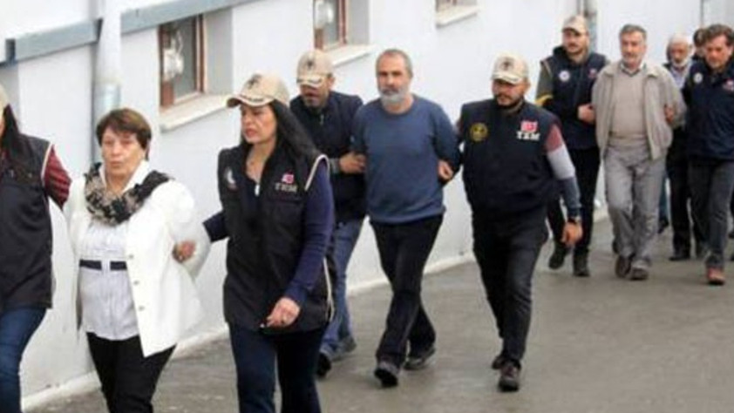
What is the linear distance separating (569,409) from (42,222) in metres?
3.23

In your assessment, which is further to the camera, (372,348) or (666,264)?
(666,264)

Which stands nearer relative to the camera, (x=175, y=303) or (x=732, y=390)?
(x=175, y=303)

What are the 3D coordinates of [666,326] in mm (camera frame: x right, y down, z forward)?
(1758, 703, 14975)

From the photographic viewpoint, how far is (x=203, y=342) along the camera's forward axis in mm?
14144

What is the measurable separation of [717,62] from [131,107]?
15.9 ft

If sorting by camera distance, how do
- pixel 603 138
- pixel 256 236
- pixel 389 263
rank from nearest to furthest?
pixel 256 236, pixel 389 263, pixel 603 138

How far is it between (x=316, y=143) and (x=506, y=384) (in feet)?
5.02

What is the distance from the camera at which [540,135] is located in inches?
499

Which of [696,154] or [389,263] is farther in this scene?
[696,154]

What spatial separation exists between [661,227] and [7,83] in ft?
26.2

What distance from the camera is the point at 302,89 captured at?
12761 millimetres

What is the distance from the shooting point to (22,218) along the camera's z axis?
33.0 ft

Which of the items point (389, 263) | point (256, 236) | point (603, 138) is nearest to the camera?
point (256, 236)

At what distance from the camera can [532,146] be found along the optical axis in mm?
12679

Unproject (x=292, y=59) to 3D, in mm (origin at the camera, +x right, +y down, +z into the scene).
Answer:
(-459, -906, 15801)

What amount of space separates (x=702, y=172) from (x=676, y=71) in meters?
1.27

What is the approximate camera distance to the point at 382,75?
40.7 feet

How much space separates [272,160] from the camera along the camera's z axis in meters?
9.77

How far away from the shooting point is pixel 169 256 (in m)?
9.83

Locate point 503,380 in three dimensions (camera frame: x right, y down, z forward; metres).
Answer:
(0.68, 0.86, 12.69)

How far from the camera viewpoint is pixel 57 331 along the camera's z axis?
1263 centimetres

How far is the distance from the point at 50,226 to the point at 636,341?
16.4 ft
